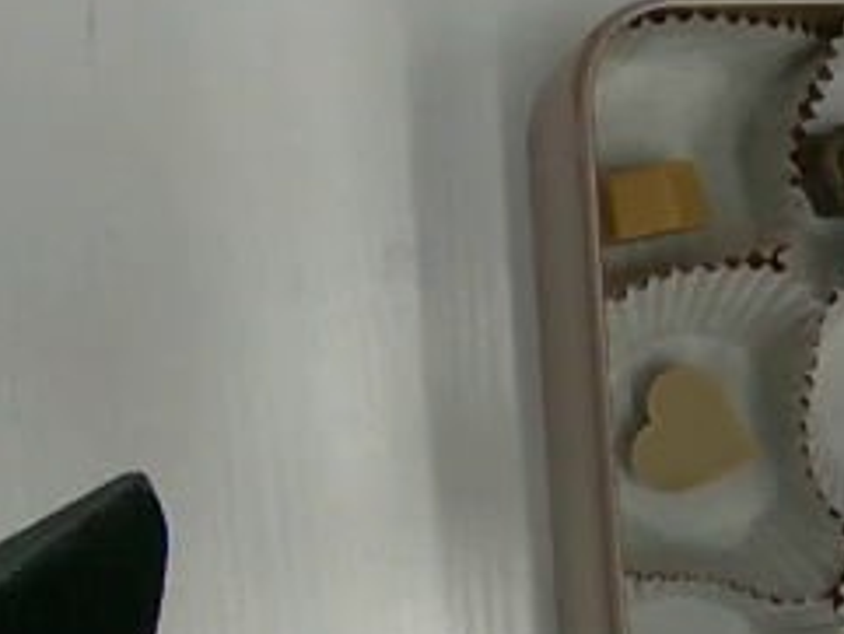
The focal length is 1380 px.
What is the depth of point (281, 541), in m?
0.312
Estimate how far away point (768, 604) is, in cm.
32.2
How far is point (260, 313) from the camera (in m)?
0.312
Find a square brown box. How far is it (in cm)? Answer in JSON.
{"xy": [583, 555], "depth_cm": 30.0}
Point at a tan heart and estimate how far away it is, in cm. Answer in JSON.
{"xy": [691, 429], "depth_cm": 32.0}
